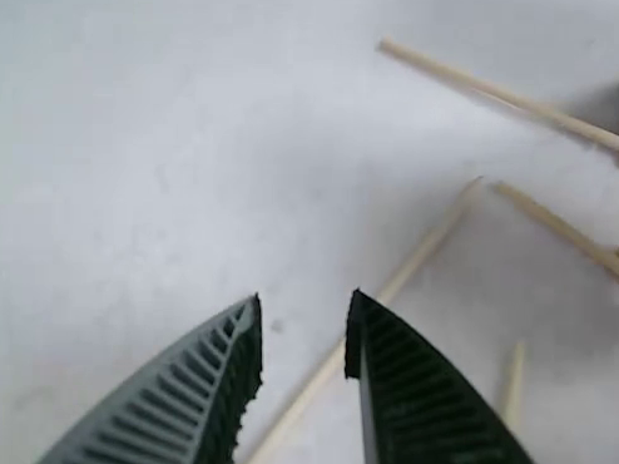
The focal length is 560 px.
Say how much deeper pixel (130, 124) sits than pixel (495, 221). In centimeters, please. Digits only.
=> 4.9
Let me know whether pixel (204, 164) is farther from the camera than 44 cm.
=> no
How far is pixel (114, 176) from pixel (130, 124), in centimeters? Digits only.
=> 3.3
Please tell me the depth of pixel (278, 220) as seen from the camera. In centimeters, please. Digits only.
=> 24.5
